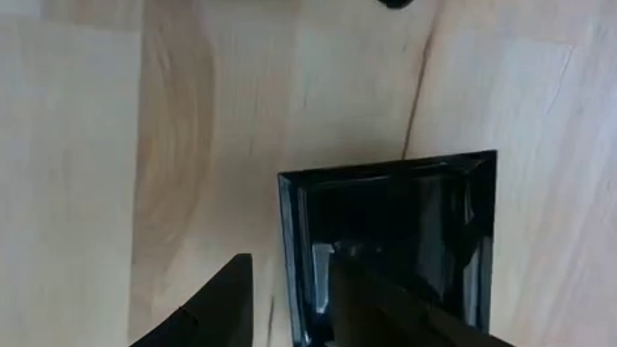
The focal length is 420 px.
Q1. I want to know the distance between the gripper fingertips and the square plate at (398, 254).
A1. 1.8 inches

